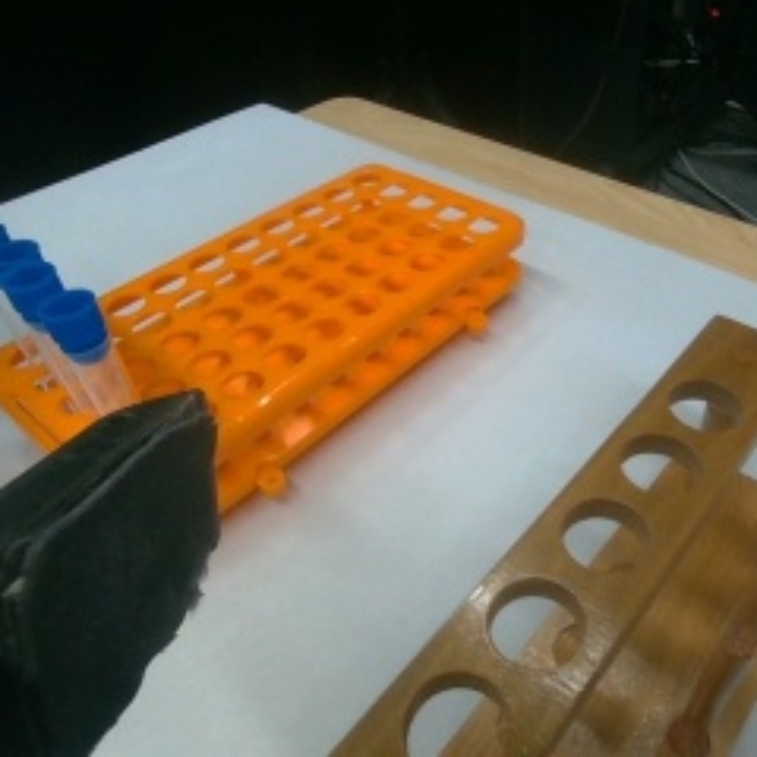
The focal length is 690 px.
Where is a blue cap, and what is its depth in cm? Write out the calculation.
Pixel: (74, 316)
Edges: (63, 292), (88, 360)
Apparent span = sqrt((88 - 63)**2 + (360 - 292)**2) = 72 px
Actual span ~ 2.2 cm
Depth = focal length * actual span / apparent span = 690 * 2.2 / 72 = 21.1 cm
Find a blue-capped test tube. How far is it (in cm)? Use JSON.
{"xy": [29, 282], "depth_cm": 21.8}
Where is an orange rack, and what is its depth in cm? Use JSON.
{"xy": [285, 316], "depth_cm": 31.9}
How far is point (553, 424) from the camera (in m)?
0.322
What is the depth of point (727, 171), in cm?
188.1
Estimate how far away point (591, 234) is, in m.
0.445
